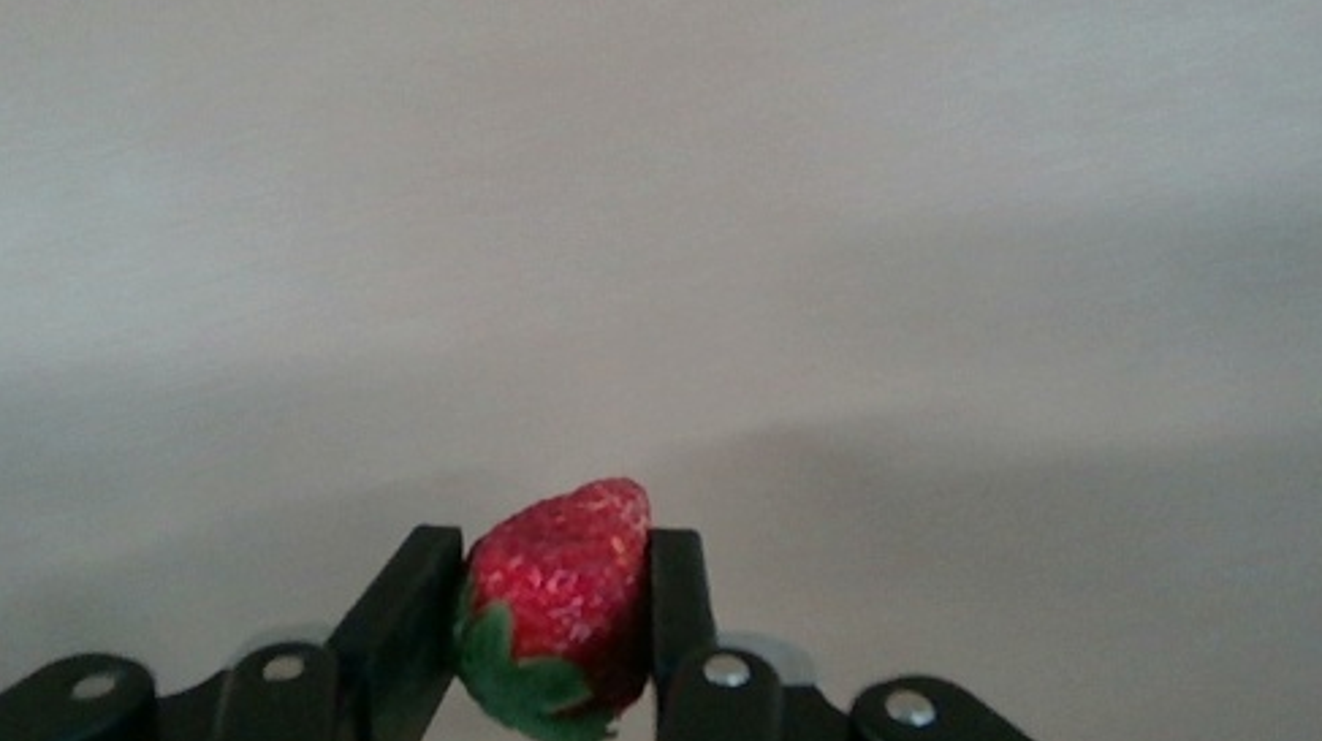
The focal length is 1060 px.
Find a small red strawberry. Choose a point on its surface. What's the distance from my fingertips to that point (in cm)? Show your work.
Where the fingertips would meet: pixel (547, 626), depth ≈ 16.4 cm
Small red strawberry: pixel (555, 598), depth ≈ 13.6 cm
Ahead = object depth - fingertip depth = 13.6 - 16.4 = -2.8 cm
Right of the fingertips ≈ 0.3 cm
Down from the fingertips ≈ -1.5 cm
Straight-line distance = √(ahead² + right² + down²) = √((-2.8)² + 0.3² + (-1.5)²) = 3.2 cm
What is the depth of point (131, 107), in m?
0.250
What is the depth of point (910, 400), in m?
0.237
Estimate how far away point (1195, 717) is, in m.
0.232
